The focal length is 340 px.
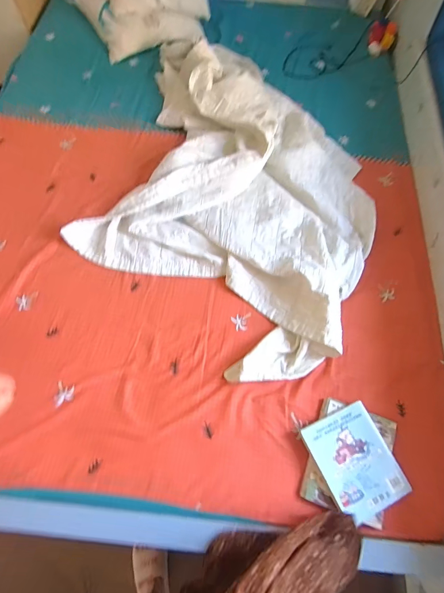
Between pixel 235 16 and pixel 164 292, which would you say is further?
pixel 235 16

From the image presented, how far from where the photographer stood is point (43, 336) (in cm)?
91.5

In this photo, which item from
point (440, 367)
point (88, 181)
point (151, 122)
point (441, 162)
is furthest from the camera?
point (151, 122)

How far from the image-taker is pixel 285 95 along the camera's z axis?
52.25 inches

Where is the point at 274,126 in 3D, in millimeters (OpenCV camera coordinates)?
(179, -575, 1172)

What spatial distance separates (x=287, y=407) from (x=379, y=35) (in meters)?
1.564

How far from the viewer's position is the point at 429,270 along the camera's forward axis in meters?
1.016

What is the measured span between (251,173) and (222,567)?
3.375 feet

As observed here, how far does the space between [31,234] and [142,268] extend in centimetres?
35.9

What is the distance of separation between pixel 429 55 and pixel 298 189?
0.626 metres

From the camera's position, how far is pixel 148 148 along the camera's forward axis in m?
1.191

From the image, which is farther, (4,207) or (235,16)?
(235,16)

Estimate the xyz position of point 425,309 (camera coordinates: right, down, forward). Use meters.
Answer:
(0.566, 0.036, 0.957)

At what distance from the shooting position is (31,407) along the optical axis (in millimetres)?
833

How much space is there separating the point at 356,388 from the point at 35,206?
1.073 metres

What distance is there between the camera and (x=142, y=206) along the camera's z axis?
3.393 feet

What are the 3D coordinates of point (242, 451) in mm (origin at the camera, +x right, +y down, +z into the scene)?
(48, 366, 814)

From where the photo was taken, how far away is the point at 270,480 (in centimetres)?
79.5

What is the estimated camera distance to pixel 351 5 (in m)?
1.485

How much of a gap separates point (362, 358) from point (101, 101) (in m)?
1.260

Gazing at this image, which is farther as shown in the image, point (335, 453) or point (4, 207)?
point (4, 207)

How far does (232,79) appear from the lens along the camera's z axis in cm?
121.2

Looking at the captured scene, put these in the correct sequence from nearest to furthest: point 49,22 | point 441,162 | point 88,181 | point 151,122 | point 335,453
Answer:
point 335,453, point 441,162, point 88,181, point 151,122, point 49,22
